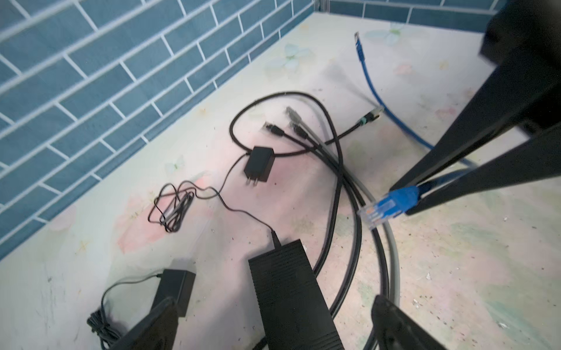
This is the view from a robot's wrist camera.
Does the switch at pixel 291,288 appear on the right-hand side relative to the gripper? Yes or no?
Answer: yes
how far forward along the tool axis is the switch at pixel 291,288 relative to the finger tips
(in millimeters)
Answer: 82mm
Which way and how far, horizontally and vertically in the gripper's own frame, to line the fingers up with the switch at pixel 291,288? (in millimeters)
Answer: 22mm right and 92mm down
